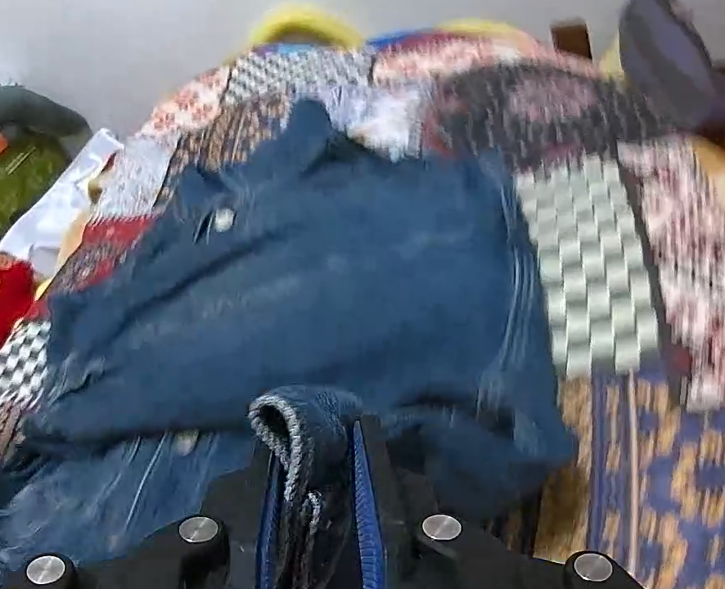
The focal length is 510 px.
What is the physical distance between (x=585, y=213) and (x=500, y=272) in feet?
0.29

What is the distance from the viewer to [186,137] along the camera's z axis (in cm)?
70.4

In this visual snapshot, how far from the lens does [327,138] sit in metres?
0.43

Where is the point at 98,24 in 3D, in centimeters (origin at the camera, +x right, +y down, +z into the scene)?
(-86.6, -91.8, 134.3)

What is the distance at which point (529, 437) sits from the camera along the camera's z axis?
230 millimetres

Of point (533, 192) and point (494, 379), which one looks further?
point (533, 192)

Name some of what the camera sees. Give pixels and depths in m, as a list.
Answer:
- jeans (310, 280): 0.363 m

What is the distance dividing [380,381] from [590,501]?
136 mm

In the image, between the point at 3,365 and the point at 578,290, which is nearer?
the point at 578,290

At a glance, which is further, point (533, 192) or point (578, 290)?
point (533, 192)

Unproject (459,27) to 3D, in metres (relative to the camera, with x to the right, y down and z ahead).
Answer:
(0.164, -0.427, 0.718)

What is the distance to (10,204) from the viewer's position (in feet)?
4.48

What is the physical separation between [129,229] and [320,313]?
0.42 metres

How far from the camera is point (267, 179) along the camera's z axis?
444 millimetres

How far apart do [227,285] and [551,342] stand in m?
0.24

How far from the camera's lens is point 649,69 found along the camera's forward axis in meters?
1.17

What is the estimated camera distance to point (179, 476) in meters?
0.29

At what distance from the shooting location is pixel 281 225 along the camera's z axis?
1.294ft
